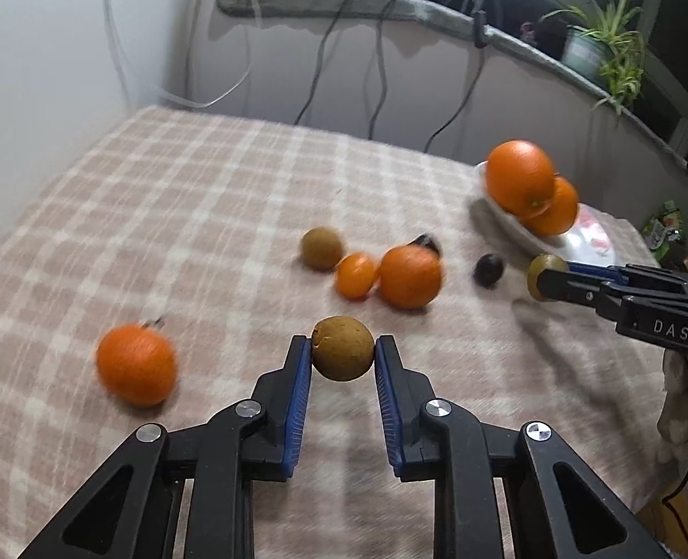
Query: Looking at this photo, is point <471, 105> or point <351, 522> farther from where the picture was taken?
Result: Point <471, 105>
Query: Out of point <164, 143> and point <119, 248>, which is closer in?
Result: Point <119, 248>
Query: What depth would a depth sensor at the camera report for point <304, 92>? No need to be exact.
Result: About 484 mm
